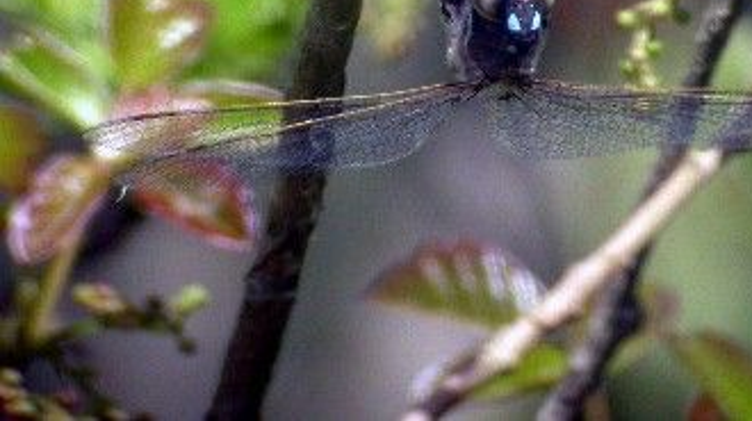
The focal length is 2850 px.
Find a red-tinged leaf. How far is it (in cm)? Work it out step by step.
Pixel: (461, 283)
Endpoints: (377, 278), (543, 290)
Apparent span = √((543 - 377)² + (290 - 278)²) = 166 px
Physical span ≈ 2.2 cm
Distance = focal length · physical span / apparent span = 2850 · 2.2 / 166 = 37.8 cm
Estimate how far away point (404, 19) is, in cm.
41.8
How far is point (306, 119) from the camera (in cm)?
32.0
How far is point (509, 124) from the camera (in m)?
0.342
